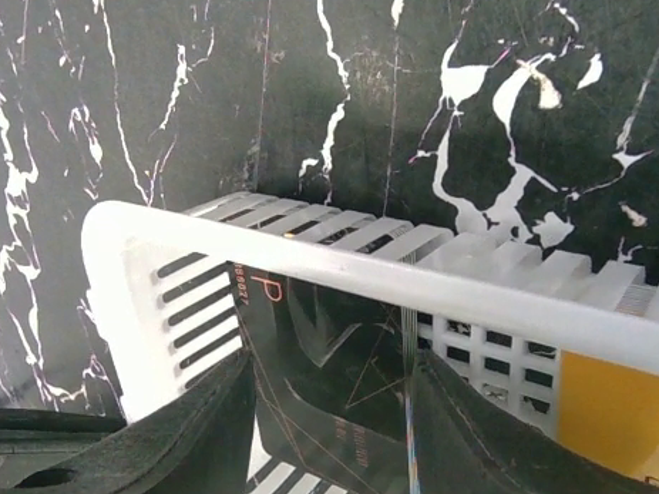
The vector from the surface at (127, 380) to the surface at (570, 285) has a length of 0.118 m.
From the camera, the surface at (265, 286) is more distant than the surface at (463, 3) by 0.032 m.
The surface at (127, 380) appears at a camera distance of 0.167 m.
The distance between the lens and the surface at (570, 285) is 0.105 m.
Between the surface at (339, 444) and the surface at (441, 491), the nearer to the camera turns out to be the surface at (441, 491).
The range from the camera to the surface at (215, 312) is 0.165 m.
